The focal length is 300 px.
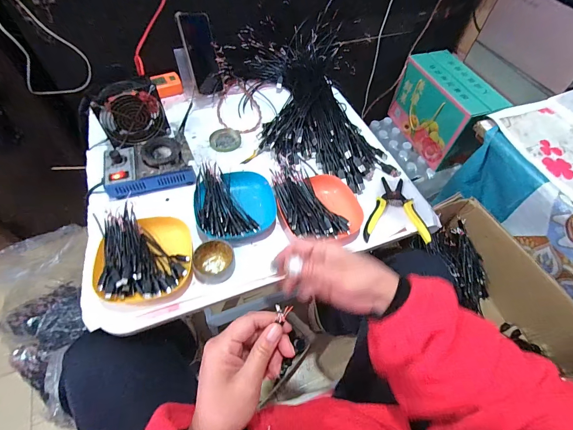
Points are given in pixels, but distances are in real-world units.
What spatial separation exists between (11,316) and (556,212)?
1.359 metres

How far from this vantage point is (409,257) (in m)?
0.544

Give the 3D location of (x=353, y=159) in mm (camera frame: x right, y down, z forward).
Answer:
(134, -112, 591)

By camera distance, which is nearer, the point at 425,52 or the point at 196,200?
the point at 196,200

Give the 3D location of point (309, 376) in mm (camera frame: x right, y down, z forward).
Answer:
(68, 462, 866)

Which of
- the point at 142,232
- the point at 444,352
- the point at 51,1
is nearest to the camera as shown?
the point at 444,352

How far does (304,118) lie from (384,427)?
0.548m

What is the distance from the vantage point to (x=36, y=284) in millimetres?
886

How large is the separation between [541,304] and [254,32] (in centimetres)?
92.8

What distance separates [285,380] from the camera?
0.829 metres

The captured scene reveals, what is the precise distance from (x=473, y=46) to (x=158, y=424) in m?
1.180

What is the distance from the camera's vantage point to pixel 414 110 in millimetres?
1022

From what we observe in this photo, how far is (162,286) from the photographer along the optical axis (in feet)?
1.465

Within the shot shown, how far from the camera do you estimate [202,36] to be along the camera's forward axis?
0.658 meters

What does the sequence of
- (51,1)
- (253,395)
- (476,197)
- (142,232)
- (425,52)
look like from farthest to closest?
(425,52) > (476,197) > (51,1) > (142,232) > (253,395)

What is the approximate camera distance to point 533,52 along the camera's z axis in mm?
774

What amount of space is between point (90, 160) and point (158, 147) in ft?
0.535

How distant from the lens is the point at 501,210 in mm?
714

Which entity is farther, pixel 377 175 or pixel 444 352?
pixel 377 175

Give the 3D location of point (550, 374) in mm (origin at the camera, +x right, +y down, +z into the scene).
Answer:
(278, 167, 310)

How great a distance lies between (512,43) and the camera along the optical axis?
80.5cm

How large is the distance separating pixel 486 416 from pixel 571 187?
0.553m
